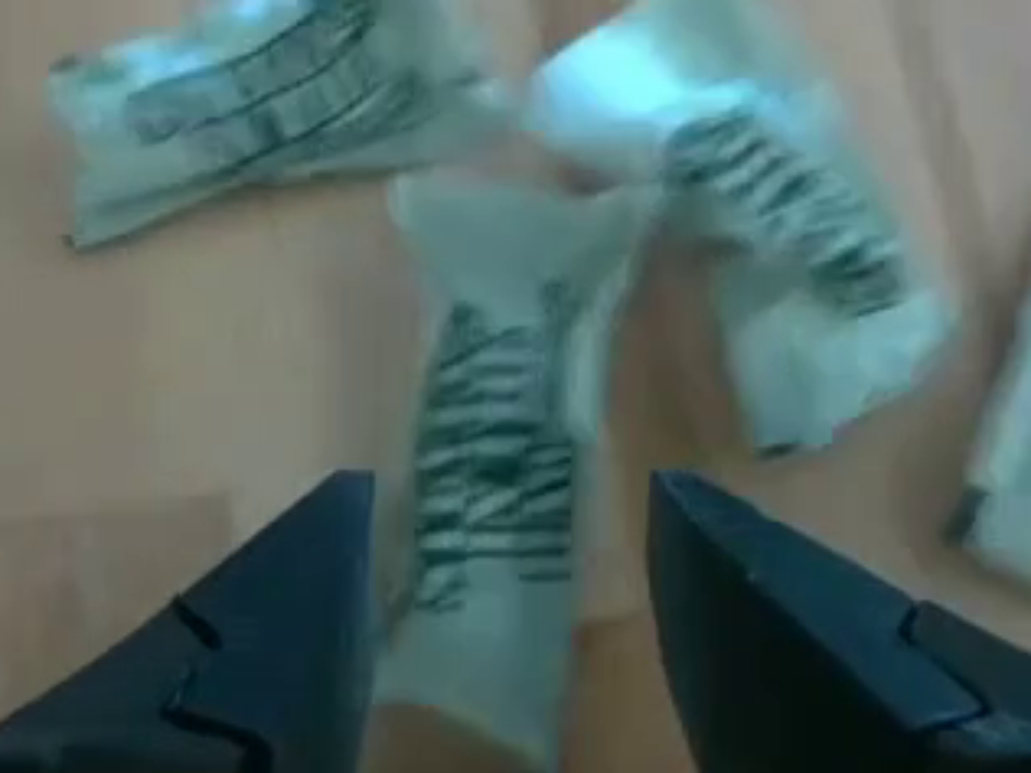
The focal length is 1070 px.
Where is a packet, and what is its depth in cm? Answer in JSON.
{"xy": [314, 79], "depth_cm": 12.5}
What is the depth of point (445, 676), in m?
0.114
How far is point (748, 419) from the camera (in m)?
0.115
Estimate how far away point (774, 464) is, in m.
0.117
